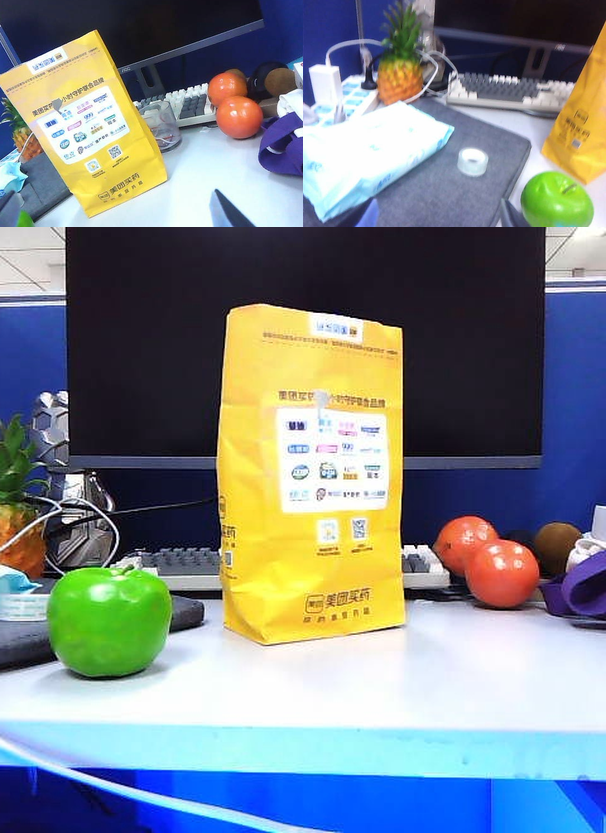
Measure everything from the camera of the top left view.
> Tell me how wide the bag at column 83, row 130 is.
approximately 153 mm
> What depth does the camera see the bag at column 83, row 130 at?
approximately 383 mm
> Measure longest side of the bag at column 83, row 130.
approximately 270 mm
